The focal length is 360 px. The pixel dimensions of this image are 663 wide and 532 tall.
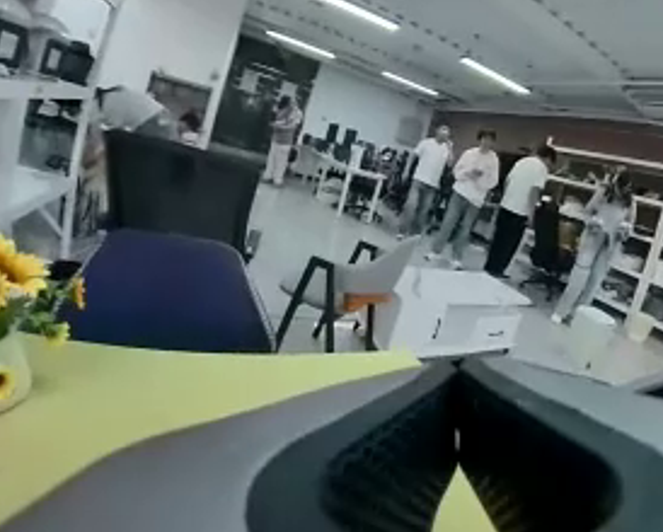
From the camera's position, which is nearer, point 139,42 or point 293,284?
point 293,284

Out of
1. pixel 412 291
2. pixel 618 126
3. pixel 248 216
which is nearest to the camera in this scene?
pixel 248 216

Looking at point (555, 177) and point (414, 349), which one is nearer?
point (414, 349)

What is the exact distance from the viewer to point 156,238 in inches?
31.56

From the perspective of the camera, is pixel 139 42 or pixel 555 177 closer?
pixel 555 177

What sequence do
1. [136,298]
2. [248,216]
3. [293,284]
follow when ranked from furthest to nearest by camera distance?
[293,284] → [248,216] → [136,298]

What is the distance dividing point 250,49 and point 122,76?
1836mm

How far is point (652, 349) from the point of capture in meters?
2.527

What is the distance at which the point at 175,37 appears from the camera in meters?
4.540

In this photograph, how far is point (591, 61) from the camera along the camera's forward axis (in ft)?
8.838

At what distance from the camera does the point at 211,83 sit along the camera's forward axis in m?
4.933

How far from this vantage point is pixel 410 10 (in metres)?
3.590

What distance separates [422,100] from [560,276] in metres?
3.129

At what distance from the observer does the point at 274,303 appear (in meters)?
2.542

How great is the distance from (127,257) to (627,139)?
4.870 metres

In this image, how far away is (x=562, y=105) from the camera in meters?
3.834

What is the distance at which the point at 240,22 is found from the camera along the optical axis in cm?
461.8

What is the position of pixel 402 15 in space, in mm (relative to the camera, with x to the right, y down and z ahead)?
(731, -3073, 3777)

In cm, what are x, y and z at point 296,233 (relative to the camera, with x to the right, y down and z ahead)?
(-36.9, -33.4, 391.8)

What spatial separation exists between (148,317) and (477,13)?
13.013 ft

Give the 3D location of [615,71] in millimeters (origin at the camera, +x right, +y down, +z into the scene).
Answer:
(3059, -2089, 2797)

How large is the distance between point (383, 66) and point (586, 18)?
2869mm

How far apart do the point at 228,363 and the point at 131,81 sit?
218.18 inches
